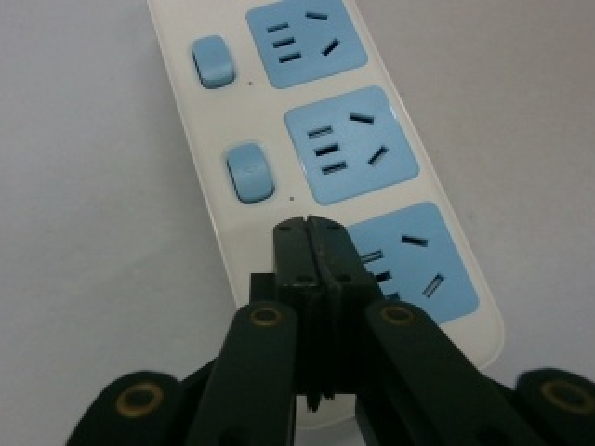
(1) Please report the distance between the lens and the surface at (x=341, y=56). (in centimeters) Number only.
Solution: 13.7
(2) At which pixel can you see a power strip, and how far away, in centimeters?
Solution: (x=317, y=140), 12.8cm
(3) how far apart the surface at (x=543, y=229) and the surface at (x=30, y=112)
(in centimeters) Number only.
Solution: 20.7
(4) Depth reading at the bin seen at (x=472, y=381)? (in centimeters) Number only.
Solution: Can't see any bin.
